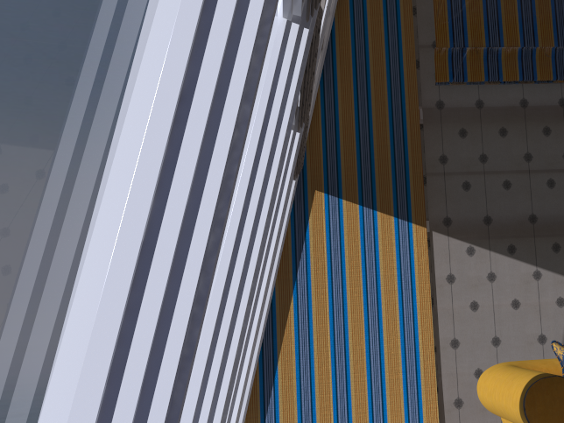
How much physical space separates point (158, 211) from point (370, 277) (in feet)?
15.1

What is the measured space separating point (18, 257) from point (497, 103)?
1710 cm

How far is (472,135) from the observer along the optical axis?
19.1 feet

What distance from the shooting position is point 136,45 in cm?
2180

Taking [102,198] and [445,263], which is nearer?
[102,198]

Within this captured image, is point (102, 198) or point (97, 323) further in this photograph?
point (102, 198)

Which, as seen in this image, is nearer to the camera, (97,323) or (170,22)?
(97,323)

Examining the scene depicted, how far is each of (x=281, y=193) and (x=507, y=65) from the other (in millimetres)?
2597

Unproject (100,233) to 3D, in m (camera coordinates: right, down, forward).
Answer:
(-0.76, 0.09, 3.36)

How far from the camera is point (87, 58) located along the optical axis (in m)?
22.1

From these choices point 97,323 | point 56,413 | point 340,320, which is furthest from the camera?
point 340,320

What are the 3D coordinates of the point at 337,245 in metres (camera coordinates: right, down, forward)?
(0.41, 0.25, 5.67)

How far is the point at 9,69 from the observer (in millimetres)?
22065

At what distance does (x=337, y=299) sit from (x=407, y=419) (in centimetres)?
100

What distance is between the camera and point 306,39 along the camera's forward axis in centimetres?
276

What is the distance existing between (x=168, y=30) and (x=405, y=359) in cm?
309

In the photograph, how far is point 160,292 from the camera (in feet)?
3.61

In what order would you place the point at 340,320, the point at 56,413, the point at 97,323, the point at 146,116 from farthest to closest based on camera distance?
the point at 340,320 → the point at 146,116 → the point at 56,413 → the point at 97,323

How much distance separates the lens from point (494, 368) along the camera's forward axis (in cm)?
431

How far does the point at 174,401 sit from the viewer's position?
112 centimetres

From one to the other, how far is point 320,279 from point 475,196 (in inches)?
52.6

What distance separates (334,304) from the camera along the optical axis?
5.61 metres

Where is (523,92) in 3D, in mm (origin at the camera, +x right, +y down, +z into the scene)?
(1864, -923, 5869)
